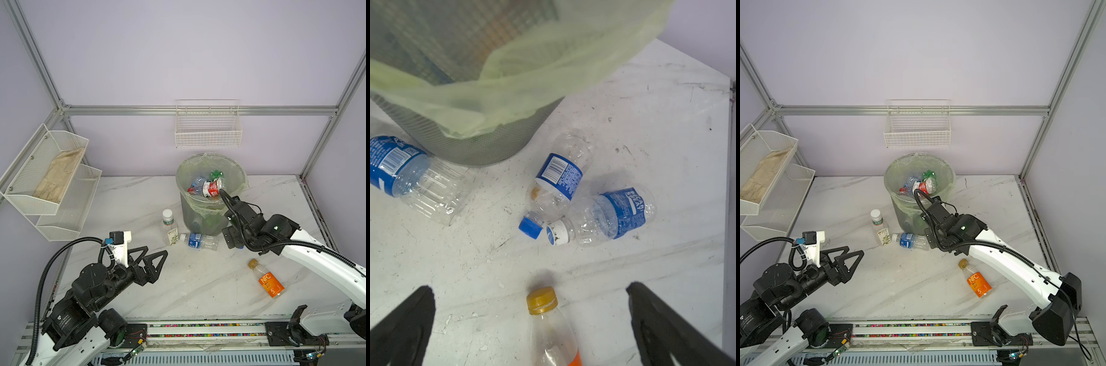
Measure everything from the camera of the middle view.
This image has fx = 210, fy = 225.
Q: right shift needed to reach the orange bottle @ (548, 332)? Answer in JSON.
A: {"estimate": true}
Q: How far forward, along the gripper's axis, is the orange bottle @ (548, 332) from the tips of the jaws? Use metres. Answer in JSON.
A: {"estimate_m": 0.104}
